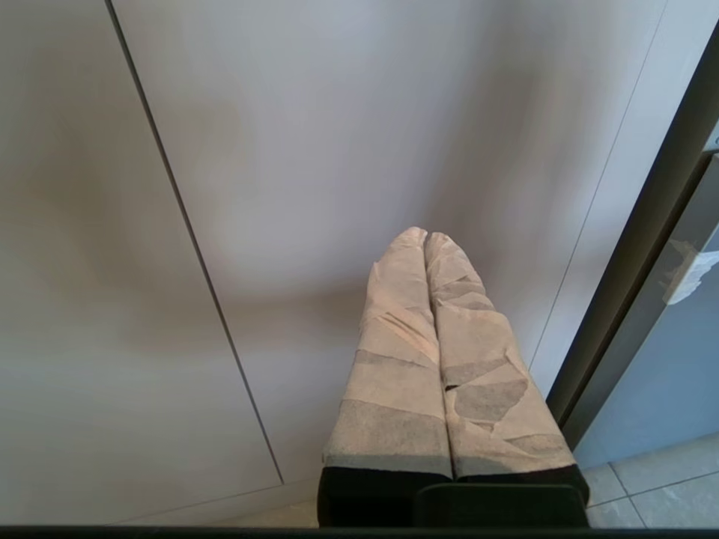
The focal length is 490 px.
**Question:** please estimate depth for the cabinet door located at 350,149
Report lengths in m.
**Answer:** roughly 0.458 m

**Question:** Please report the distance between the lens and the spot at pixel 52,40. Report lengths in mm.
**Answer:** roughly 347 mm

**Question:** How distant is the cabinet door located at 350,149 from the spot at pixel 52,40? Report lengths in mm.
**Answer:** roughly 235 mm

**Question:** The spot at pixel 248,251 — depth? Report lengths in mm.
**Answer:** roughly 517 mm

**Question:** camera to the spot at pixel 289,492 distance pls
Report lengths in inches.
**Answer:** roughly 38.3 in

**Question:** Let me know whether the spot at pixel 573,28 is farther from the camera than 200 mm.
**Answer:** yes

